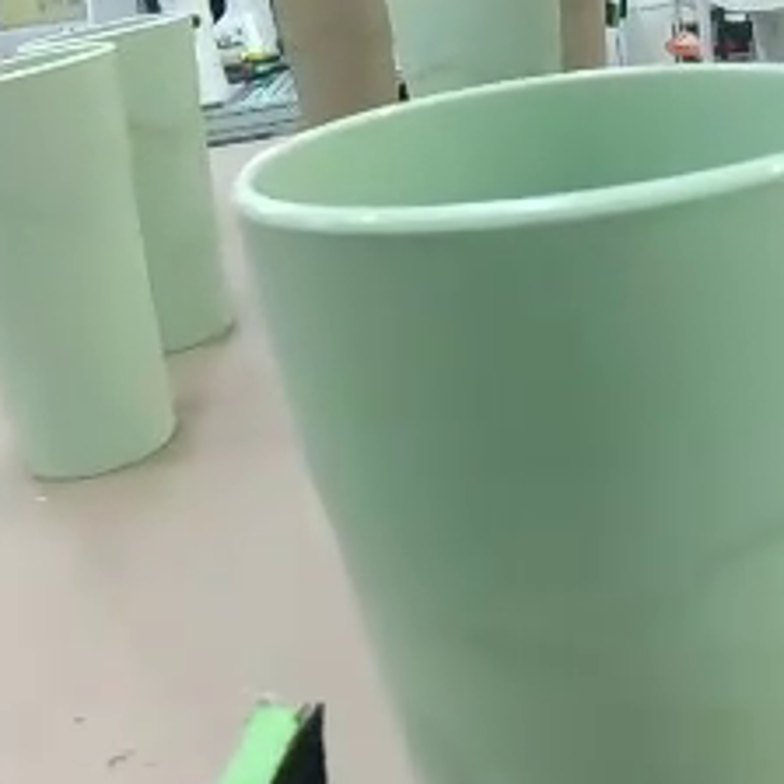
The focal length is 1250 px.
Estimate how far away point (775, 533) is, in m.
0.147
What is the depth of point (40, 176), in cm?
42.3
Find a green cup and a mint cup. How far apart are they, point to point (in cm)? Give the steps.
Green cup: at (474, 22), depth: about 57.3 cm
Mint cup: at (572, 309), depth: about 12.8 cm
Gap across the image: about 15.7 cm
Depth gap = 57.3 - 12.8 = 44.5 cm
Straight-line distance = sqrt(gap across the image^2 + depth gap^2) = sqrt(15.7^2 + 44.5^2) = 47.2 cm
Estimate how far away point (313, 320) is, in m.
0.140
